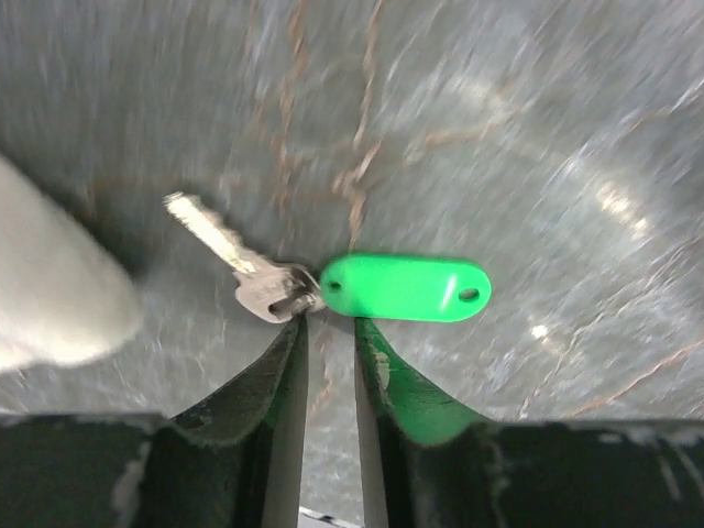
In camera coordinates, the spot at (x=602, y=257) has a depth of 131 mm.
The photo places the spot at (x=43, y=365) at a depth of 165 mm.
The scene depth at the spot at (x=658, y=411) is 180 mm.
The photo places the spot at (x=416, y=329) at a depth of 150 mm.
The direct distance between the spot at (x=273, y=352) and the spot at (x=602, y=257) works out to 91 mm.
The spot at (x=541, y=221) lies at a distance from the spot at (x=658, y=411) of about 110 mm.
